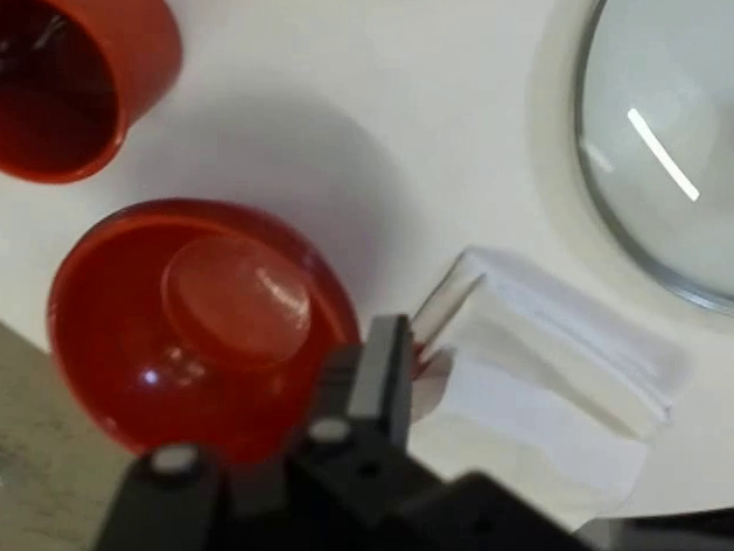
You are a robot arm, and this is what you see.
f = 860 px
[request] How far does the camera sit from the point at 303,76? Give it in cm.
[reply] 43.4
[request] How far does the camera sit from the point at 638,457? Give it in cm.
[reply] 49.7
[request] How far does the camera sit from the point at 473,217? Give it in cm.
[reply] 45.4
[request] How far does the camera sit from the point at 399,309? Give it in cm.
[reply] 49.2
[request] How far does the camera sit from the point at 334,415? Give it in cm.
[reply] 12.5
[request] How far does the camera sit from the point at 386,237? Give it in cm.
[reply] 47.1
